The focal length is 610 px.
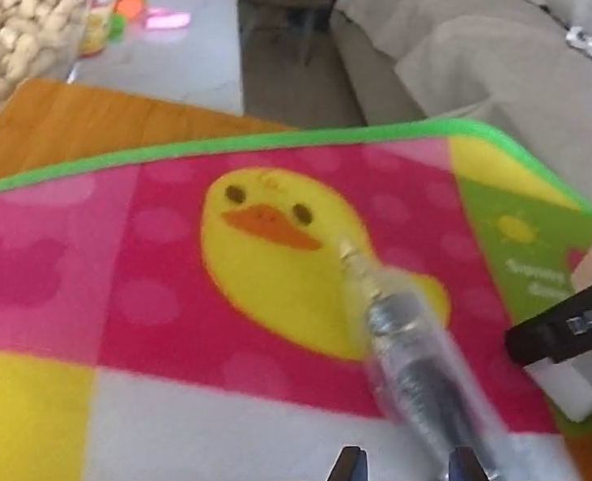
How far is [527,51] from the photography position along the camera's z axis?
1.116 m

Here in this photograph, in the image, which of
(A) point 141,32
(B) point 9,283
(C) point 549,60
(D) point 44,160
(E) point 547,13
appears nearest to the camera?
(B) point 9,283

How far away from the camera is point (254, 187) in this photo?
0.985 feet

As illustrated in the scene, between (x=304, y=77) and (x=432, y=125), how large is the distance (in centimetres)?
139.0

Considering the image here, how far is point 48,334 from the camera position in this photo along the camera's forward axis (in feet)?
0.633

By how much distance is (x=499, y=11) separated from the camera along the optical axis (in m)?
1.313

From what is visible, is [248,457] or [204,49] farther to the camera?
[204,49]

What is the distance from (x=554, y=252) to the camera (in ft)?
1.168

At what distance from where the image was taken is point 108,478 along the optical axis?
0.529 ft

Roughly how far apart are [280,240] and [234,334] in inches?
2.61

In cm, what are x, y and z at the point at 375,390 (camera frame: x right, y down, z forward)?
(3.0, 5.7, 22.3)

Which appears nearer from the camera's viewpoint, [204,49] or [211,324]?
[211,324]

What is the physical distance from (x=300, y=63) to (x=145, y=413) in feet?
5.664

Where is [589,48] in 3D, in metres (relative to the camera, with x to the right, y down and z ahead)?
(0.697, -0.496, 1.314)

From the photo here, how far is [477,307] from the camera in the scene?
0.289 meters

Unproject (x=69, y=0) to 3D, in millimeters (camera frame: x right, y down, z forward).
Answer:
(-195, -202, 455)

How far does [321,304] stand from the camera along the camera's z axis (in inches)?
9.98

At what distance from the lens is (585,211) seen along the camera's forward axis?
0.409 meters

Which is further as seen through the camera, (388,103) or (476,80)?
(388,103)

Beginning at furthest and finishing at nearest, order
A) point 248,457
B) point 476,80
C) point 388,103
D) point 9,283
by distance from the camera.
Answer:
point 388,103 → point 476,80 → point 9,283 → point 248,457

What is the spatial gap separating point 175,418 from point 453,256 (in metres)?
0.189

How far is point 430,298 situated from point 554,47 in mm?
1144

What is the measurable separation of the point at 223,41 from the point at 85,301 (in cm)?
63.8
